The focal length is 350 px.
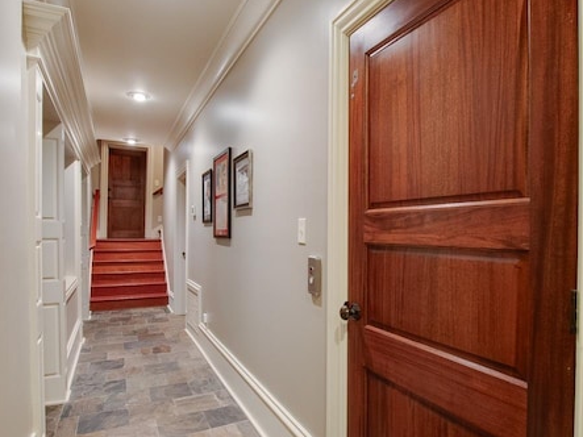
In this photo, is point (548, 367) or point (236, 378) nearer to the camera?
point (548, 367)

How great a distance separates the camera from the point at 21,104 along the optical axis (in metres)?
1.71

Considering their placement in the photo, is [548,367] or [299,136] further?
[299,136]

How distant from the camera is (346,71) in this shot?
4.51 feet

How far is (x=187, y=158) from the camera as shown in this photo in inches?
184

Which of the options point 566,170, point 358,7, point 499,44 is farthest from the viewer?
point 358,7

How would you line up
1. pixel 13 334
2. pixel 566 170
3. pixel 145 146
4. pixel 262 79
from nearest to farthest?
pixel 566 170 < pixel 13 334 < pixel 262 79 < pixel 145 146

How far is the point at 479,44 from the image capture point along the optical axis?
84 centimetres

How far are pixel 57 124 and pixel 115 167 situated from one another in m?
6.23

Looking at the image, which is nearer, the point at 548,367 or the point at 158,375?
the point at 548,367

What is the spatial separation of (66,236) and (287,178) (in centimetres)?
260

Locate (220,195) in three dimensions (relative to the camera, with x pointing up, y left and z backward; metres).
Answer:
(0.19, 0.57, -3.06)

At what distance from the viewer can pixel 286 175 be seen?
1879mm

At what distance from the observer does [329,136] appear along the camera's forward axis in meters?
1.43

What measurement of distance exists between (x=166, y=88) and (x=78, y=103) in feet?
3.43

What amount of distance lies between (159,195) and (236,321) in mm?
6380

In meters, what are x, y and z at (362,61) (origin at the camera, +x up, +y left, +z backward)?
(0.56, -0.26, -1.27)

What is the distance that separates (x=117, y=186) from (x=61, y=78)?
21.9 feet

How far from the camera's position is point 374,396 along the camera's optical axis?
1.18m

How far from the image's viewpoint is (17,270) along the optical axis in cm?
160

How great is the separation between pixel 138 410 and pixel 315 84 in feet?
7.83

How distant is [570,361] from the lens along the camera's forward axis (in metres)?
0.62

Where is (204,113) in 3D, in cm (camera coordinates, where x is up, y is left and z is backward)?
(106, 86, -379)
